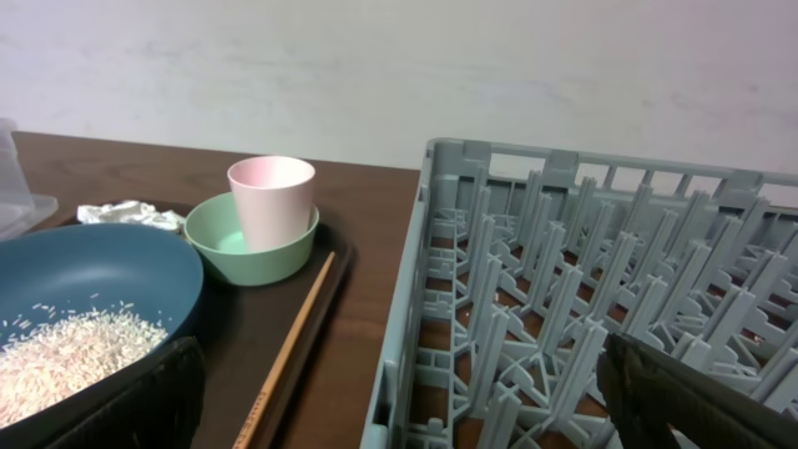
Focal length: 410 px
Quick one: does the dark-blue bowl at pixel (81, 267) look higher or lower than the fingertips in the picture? In the picture, the dark-blue bowl at pixel (81, 267) appears higher than the fingertips.
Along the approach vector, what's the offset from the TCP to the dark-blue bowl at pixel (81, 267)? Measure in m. The dark-blue bowl at pixel (81, 267): 0.221 m.
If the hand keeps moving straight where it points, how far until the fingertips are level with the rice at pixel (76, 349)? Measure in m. The rice at pixel (76, 349) is 0.146 m ahead.
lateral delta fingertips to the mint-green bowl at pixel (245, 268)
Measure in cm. 12.6 cm left.
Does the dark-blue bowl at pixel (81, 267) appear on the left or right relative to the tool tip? Left.
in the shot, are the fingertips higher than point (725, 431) Yes.
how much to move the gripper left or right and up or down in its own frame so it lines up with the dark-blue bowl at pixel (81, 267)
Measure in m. The gripper should go 0.269 m left and 0.105 m down.
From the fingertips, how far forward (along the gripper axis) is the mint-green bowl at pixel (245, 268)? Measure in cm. Approximately 21.7 cm.
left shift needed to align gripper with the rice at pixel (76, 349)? yes
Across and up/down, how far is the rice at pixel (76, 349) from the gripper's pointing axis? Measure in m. To center the rice at pixel (76, 349) on the tool axis, the gripper moves 0.225 m left and 0.127 m down.
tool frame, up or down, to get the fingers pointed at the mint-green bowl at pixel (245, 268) Move down.
